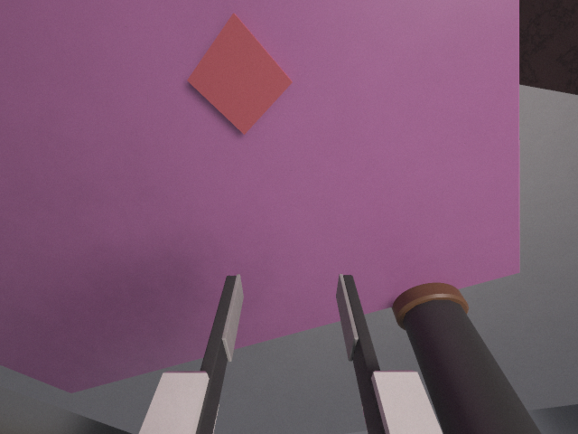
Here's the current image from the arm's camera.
<question>Tell me the distance from the viewpoint to the surface at <188, 127>. Roughly is fine.</question>
<answer>~8 in</answer>
<question>Could you estimate how far the surface at <145, 332> is from the camera? Roughly is fine.</question>
<answer>~16 in</answer>
<question>Tell me how far it is between the tile at <239, 76> and the surface at <240, 240>. Roughly is fine.</question>
<answer>~6 in</answer>
<question>Distance between the surface at <188, 127> and the surface at <556, 225> please
Roughly is fine.</question>
<answer>~77 in</answer>
<question>Would you say the tile at <239, 76> or the surface at <556, 225> is farther from the camera?</question>
<answer>The surface at <556, 225></answer>
